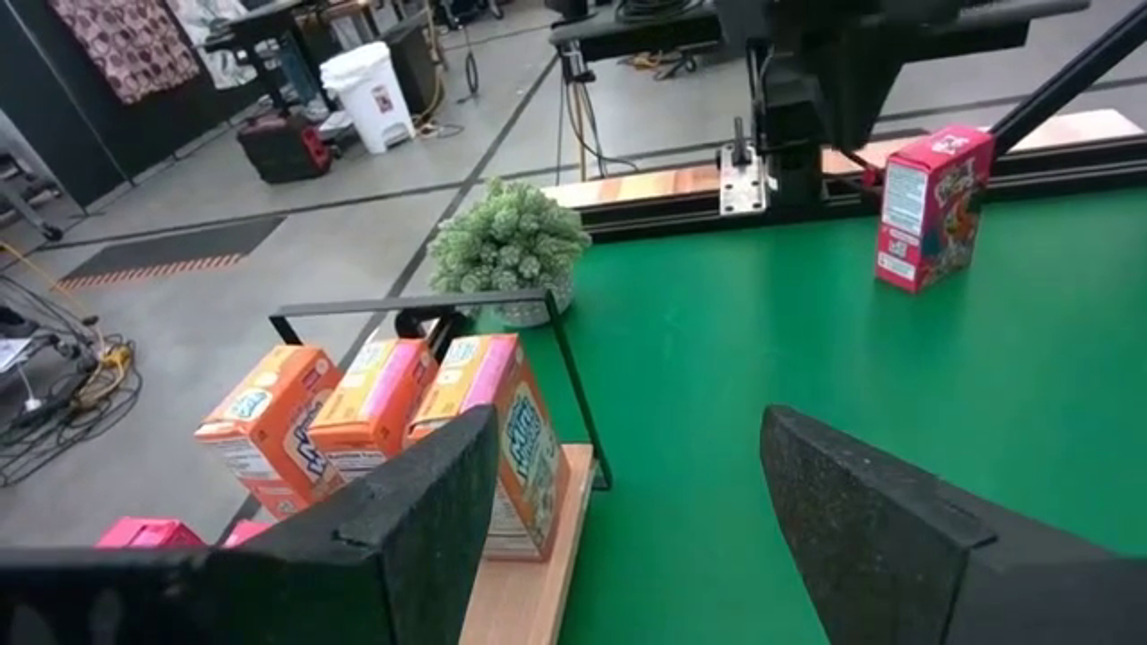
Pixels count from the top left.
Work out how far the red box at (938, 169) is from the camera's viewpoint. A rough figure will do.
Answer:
The red box at (938, 169) sits about 0.43 m away.
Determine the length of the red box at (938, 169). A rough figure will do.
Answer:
Around 0.13 m, longest side.
